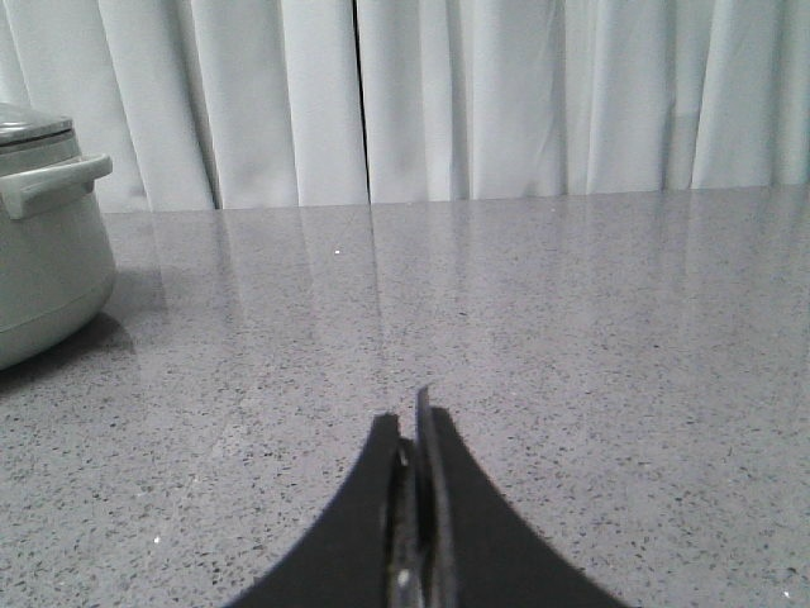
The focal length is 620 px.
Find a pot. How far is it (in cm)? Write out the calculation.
Position in the image: (57, 265)
Edges: (57, 117), (57, 341)
Span in pixels = 341 - 117 = 224 px
Actual span ≈ 14.2 cm
Distance = focal length × actual span / span in pixels = 620 × 14.2 / 224 = 39.3 cm
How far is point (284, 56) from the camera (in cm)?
72.5
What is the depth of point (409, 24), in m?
0.705
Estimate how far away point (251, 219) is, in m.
0.742
